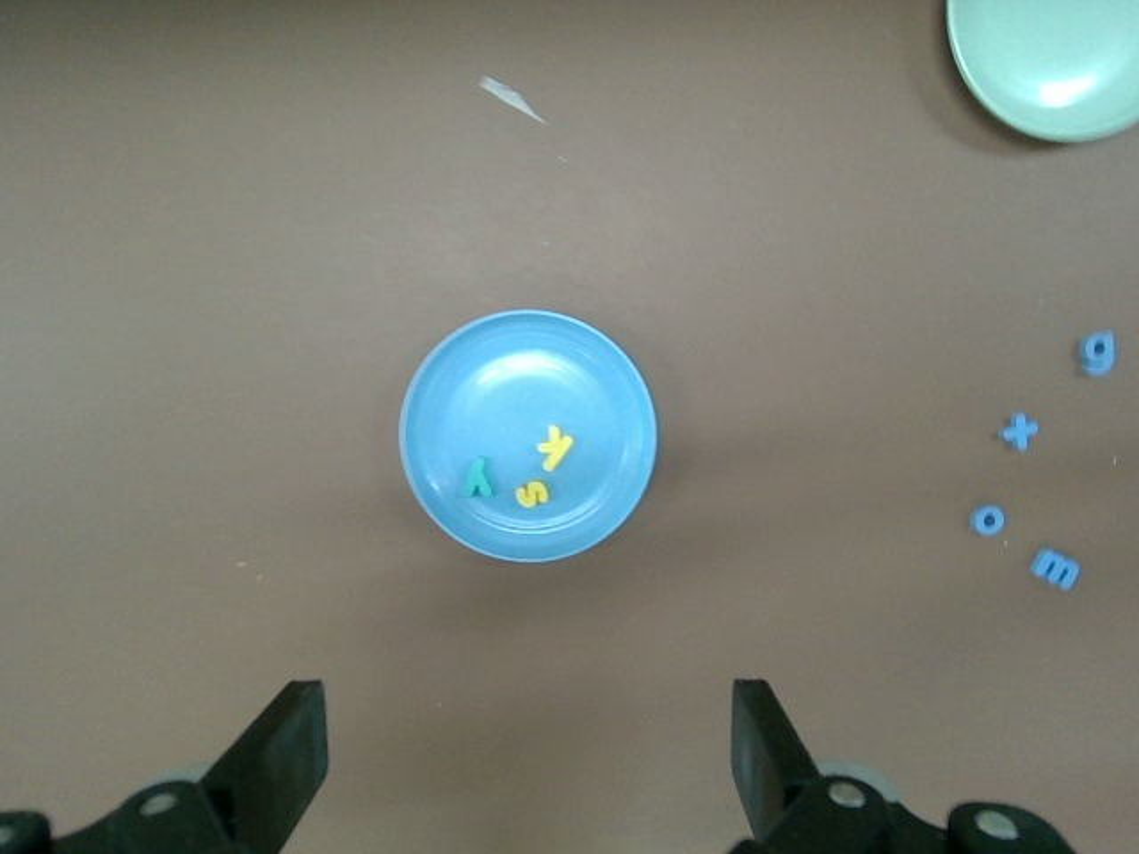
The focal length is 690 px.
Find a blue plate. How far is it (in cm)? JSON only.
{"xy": [520, 374], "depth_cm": 54.7}
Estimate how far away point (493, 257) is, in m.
0.54
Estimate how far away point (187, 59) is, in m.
0.51
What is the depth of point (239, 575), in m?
0.57
